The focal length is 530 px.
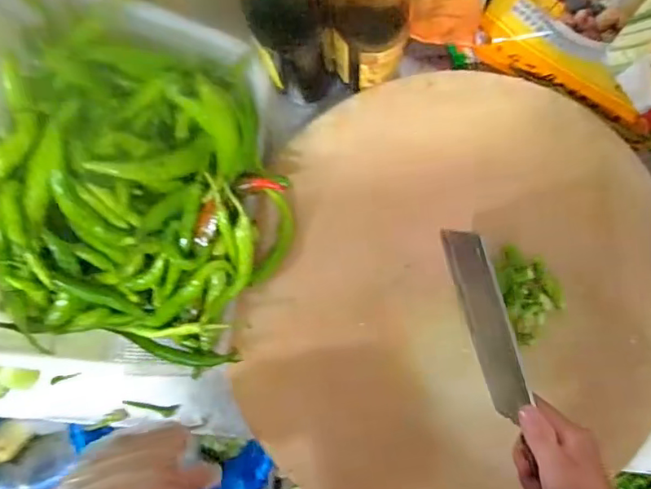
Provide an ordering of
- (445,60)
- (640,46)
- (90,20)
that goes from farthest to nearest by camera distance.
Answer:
(445,60) → (90,20) → (640,46)

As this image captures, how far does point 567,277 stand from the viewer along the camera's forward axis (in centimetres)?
51.6

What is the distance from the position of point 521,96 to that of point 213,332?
0.365 metres

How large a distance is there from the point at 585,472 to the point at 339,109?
0.390 meters

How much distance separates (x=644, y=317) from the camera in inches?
19.67

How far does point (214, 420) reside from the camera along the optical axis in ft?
1.871

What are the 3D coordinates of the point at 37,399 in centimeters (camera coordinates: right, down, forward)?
(-28.6, 16.2, 57.1)

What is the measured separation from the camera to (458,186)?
0.535 meters

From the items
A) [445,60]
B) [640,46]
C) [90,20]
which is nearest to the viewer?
[640,46]

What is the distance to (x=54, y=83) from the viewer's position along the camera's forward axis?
482mm

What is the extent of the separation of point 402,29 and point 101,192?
0.281m

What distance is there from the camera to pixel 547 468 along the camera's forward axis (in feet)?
1.246

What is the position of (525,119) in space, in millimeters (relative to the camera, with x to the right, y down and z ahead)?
(196, -118, 504)

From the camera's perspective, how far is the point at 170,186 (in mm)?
508

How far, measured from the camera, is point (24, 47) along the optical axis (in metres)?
0.473

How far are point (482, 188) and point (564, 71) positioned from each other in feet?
0.457

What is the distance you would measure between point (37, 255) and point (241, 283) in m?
0.160

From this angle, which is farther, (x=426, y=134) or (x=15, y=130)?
(x=426, y=134)

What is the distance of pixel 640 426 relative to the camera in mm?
501

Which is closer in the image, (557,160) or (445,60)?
(557,160)

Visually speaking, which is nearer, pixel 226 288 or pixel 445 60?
pixel 226 288

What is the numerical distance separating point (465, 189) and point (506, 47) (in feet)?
0.469

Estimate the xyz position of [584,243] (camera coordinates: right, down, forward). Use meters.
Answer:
(0.265, 0.000, 0.508)
